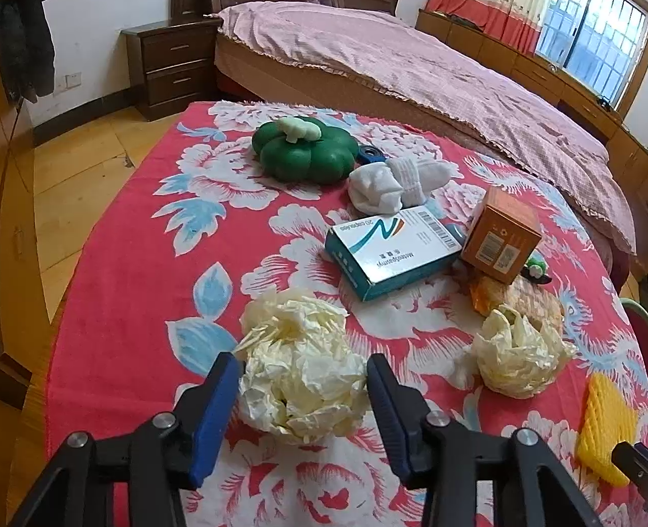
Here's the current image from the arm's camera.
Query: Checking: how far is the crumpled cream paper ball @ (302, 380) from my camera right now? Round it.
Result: 11 centimetres.
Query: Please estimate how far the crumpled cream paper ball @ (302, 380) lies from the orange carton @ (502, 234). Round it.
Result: 15 centimetres.
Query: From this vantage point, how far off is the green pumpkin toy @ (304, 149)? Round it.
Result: 24 centimetres.
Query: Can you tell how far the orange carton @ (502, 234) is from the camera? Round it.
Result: 17 centimetres.
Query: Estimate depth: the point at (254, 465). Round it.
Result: 12 centimetres.
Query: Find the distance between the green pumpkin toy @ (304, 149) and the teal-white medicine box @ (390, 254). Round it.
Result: 11 centimetres.
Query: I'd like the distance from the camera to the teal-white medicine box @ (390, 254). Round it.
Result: 19 centimetres.
